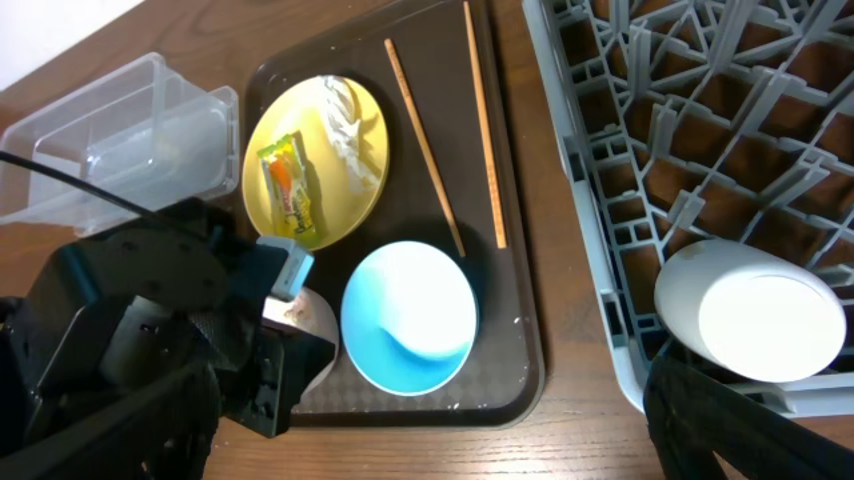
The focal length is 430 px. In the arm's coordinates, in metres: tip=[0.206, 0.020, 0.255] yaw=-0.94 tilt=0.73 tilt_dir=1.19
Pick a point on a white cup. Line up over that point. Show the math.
White cup: pixel (749, 308)
Spot straight below the gripper: (572, 339)
Error right in the image ~ 0.093 m
Error up in the image ~ 0.022 m
Image right, in the arm's axes = (cos(yaw), sin(yaw)) = (cos(-0.94), sin(-0.94)) = (0.590, -0.808)
Image up, in the arm's axes = (-sin(yaw), cos(yaw)) = (0.808, 0.590)
Move = error right * image right + error up * image up = 0.093 * (0.590, -0.808) + 0.022 * (0.808, 0.590) = (0.073, -0.062) m
Target = tip + move = (0.206, 0.020) + (0.073, -0.062) = (0.279, -0.042) m
Length of the move = sqrt(0.073**2 + (-0.062)**2) = 0.096 m
Already lined up (within 0.02 m)? 0.096 >= 0.02, so no
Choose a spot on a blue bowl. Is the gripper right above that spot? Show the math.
Blue bowl: pixel (407, 306)
Spot straight below the gripper: (572, 339)
Error right in the image ~ -0.137 m
Error up in the image ~ 0.026 m
Image right, in the arm's axes = (cos(yaw), sin(yaw)) = (cos(-0.94), sin(-0.94)) = (0.590, -0.808)
Image up, in the arm's axes = (-sin(yaw), cos(yaw)) = (0.808, 0.590)
Move = error right * image right + error up * image up = -0.137 * (0.590, -0.808) + 0.026 * (0.808, 0.590) = (-0.060, 0.126) m
Target = tip + move = (0.206, 0.020) + (-0.060, 0.126) = (0.146, 0.146) m
Length of the move = sqrt((-0.060)**2 + 0.126**2) = 0.140 m
Lined up (within 0.02 m)? 0.140 >= 0.02, so no
